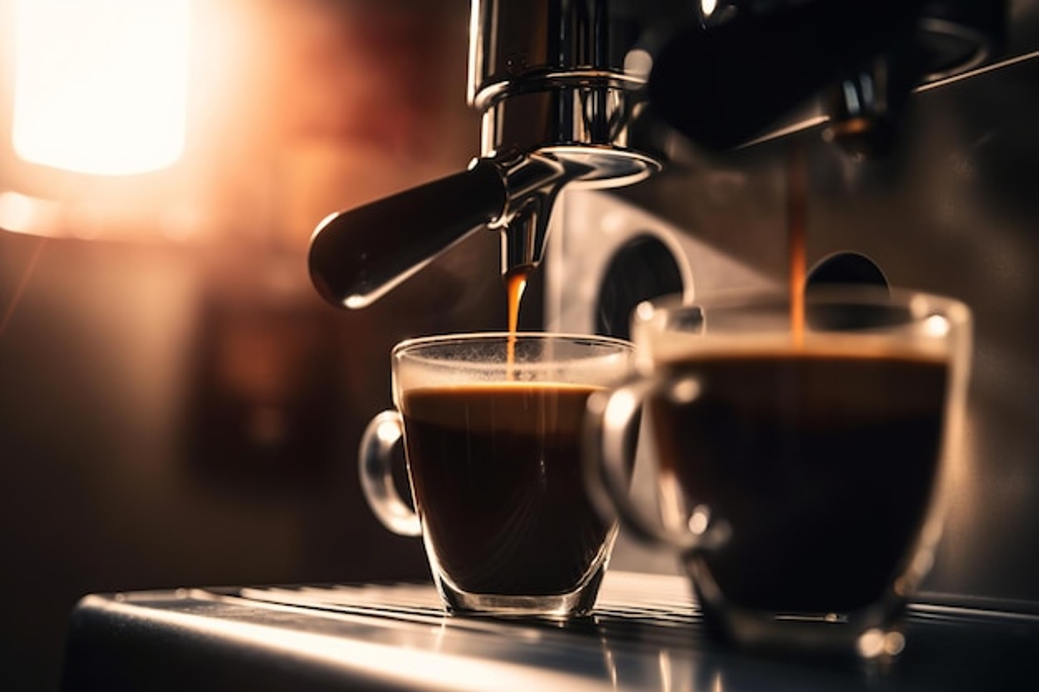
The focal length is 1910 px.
the glass rim at pixel (812, 297)/the black portafilter handle at pixel (400, 234) closer to camera ... the glass rim
lens-to-coffee stream at pixel (797, 238) distance ... 0.416 m
measured depth of the glass cup handle at pixel (621, 467) ... 0.370 m
the dark brown coffee at pixel (807, 472) distance from viewpoint ... 0.376 m
the clear glass espresso cup at pixel (792, 457) camera distance ... 0.376 m
the dark brown coffee at pixel (807, 472) to the coffee stream at pixel (797, 238) dist ... 0.063 m
sensor-to-surface at (613, 55) distance ... 0.490 m
